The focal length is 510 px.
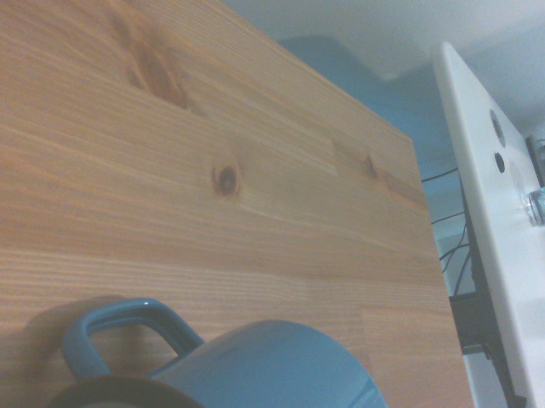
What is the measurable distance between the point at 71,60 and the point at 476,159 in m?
0.56

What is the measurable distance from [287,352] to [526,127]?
1231 mm

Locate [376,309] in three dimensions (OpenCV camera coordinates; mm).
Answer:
(74, 69, 357)

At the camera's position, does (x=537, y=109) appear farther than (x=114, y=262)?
Yes

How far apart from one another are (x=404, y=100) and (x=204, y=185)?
33.11 inches

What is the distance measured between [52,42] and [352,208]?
232mm

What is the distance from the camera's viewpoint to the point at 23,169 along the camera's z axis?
6.90 inches

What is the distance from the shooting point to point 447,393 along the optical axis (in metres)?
0.41

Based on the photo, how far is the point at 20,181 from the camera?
17.3 cm

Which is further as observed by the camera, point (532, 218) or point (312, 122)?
point (532, 218)

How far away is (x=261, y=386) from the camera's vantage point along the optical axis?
0.13 m

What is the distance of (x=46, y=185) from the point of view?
181 mm

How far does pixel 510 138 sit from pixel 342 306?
75.1 centimetres

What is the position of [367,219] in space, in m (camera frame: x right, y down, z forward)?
(0.073, 0.007, 0.388)

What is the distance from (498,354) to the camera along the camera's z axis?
0.66m

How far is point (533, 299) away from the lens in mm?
718

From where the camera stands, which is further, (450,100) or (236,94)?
(450,100)

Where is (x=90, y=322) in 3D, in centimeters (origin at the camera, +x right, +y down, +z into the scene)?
(-5.7, 3.6, 16.7)

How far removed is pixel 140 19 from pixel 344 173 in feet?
0.61

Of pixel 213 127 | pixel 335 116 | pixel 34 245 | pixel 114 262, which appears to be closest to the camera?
pixel 34 245

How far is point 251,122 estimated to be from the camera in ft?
0.98

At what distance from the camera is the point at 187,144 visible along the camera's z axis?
24.7 cm

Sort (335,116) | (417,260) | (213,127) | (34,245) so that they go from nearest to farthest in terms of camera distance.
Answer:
(34,245)
(213,127)
(335,116)
(417,260)
